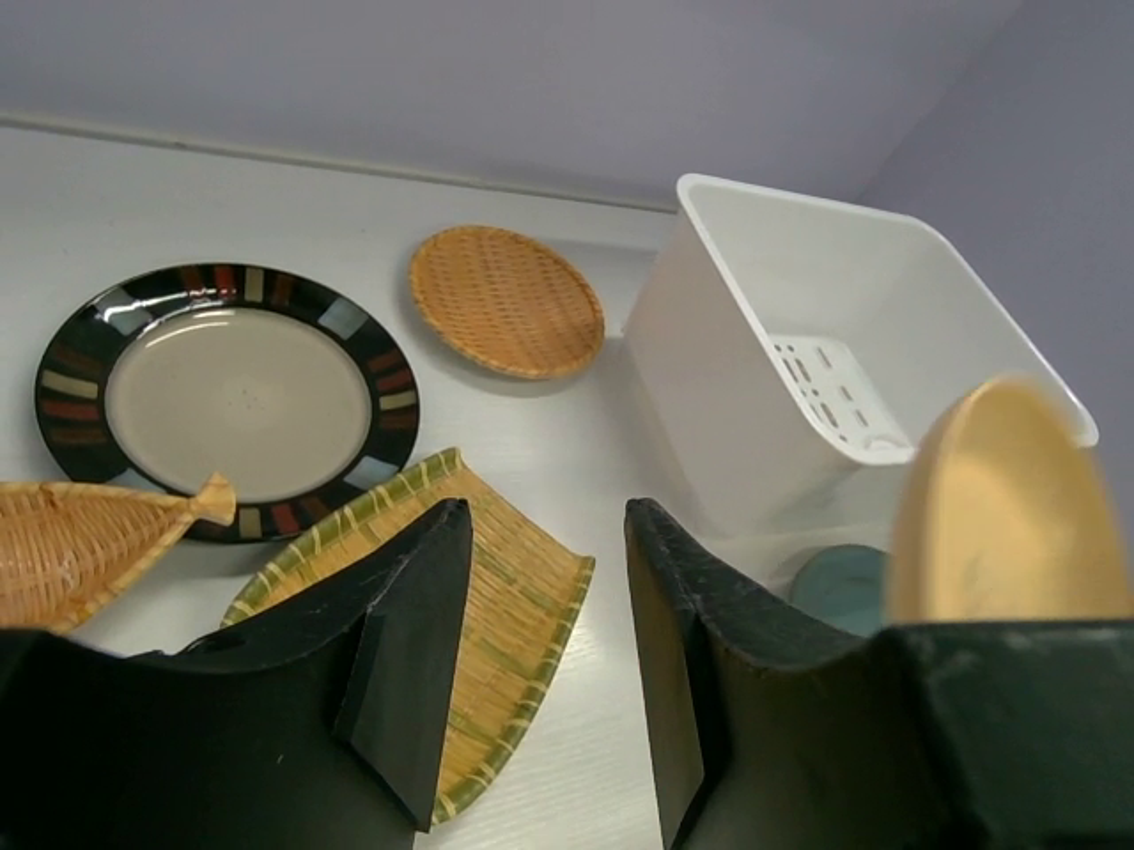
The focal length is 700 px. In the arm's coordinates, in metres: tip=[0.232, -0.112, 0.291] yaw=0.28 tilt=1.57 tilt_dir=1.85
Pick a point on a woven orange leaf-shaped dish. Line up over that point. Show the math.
Woven orange leaf-shaped dish: at (77, 540)
Going straight down, the gripper lands at: (358, 780)
Gap right in the picture ≈ -0.161 m
Gap up in the picture ≈ 0.100 m
Picture right, in the arm's axes = (cos(yaw), sin(yaw)) = (cos(0.28), sin(0.28)) = (0.961, 0.276)
Picture up, in the arm's axes = (-sin(yaw), cos(yaw)) = (-0.276, 0.961)
Move = gap right × picture right + gap up × picture up = -0.161 × (0.961, 0.276) + 0.100 × (-0.276, 0.961) = (-0.182, 0.052) m
New position = tip + move = (0.232, -0.112) + (-0.182, 0.052) = (0.050, -0.060) m
Length of the move = √((-0.182)² + 0.052²) = 0.189 m
Lined up to begin with (within 0.02 m)? 0.189 ≥ 0.02, so no
